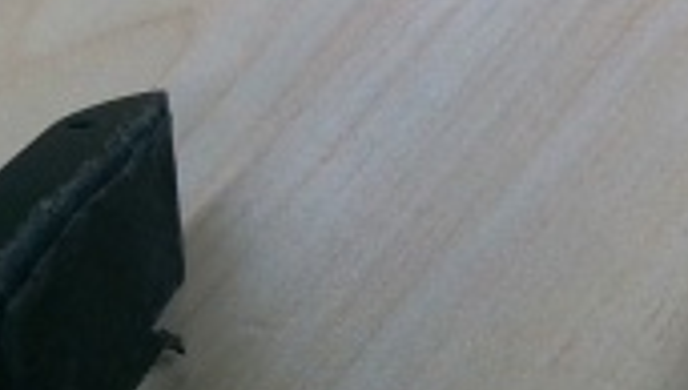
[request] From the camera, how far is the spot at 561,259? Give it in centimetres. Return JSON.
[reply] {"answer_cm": 10.3}
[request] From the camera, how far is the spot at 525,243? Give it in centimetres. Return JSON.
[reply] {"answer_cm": 10.4}
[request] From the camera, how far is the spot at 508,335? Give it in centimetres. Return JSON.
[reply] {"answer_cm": 10.0}
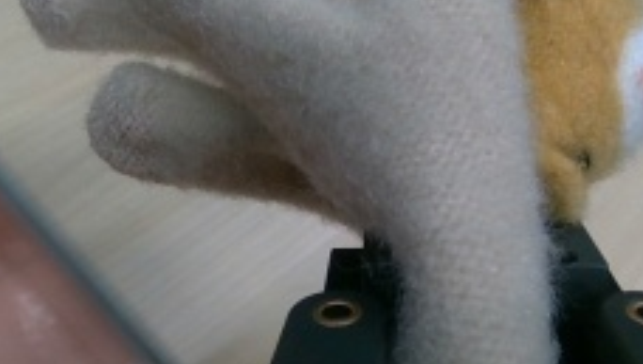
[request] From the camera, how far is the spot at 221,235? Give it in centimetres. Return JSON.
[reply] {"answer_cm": 26.9}
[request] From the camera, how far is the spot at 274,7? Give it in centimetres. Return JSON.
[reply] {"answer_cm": 8.2}
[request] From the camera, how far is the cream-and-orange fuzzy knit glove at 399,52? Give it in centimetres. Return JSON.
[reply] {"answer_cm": 7.5}
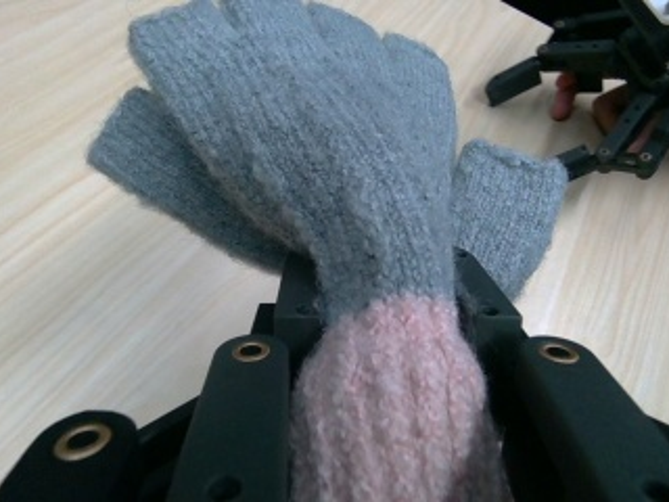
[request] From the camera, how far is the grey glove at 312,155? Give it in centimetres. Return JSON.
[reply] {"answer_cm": 9.0}
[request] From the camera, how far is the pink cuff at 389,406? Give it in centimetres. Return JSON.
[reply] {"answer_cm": 6.8}
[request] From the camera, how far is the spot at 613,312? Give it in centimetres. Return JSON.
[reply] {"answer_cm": 27.5}
